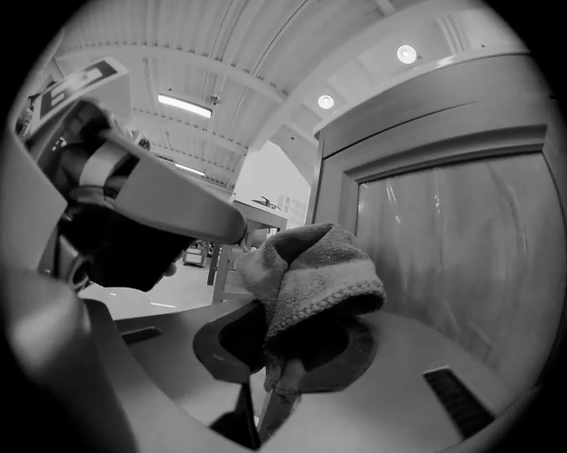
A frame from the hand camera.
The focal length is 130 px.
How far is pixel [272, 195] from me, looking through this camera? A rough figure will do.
3.9 metres
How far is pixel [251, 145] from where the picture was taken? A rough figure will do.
2.9 metres
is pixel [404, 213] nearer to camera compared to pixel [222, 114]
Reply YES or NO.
YES
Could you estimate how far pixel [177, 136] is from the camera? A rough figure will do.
2.8 metres
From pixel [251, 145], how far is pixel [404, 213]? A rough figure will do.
3.6 metres
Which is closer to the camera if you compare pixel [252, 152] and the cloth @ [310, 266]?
The cloth @ [310, 266]
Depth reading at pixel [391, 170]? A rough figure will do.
0.1 metres
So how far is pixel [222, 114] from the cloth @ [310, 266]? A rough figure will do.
3.5 metres
